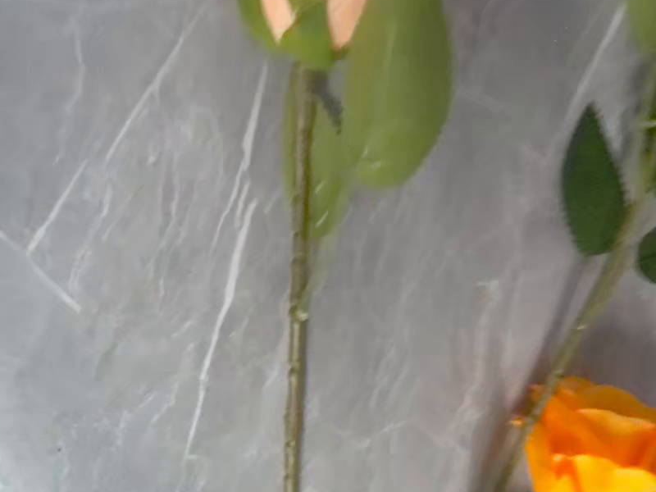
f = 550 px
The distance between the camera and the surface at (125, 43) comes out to 16.1 cm.
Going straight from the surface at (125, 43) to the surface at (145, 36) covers 0.6 cm.
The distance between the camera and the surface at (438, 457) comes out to 22.0 cm.
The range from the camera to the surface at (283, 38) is 14.5 cm.
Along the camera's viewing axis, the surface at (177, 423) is 18.4 cm out.
